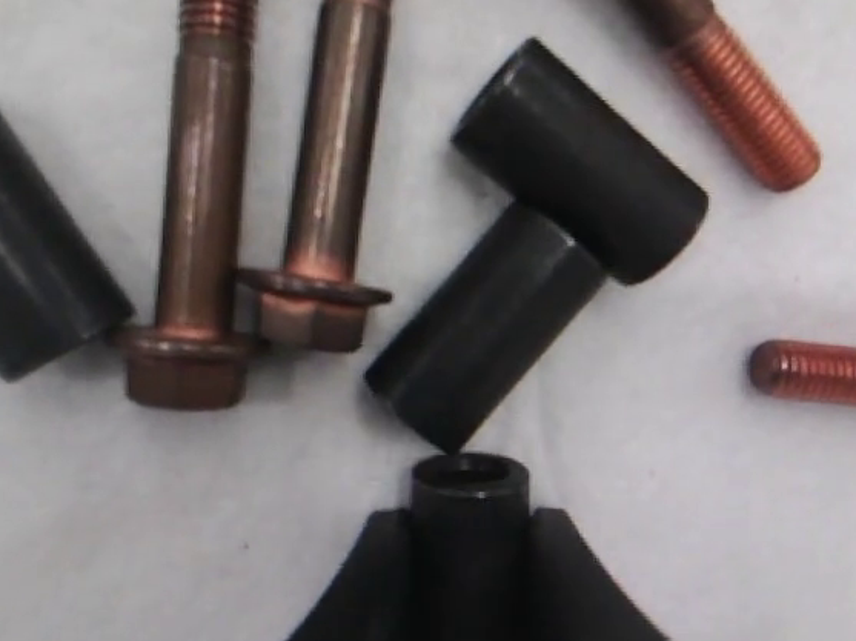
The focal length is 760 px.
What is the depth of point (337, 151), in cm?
9.8
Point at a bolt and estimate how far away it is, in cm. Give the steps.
Pixel: (312, 306)
Endpoints: (316, 29), (316, 349)
Span in pixels = 349 - 29 = 320 px
Actual span ~ 4.2 cm
Depth = focal length * actual span / span in pixels = 760 * 4.2 / 320 = 10.0 cm
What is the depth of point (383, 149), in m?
0.109
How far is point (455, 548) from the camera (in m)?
0.105
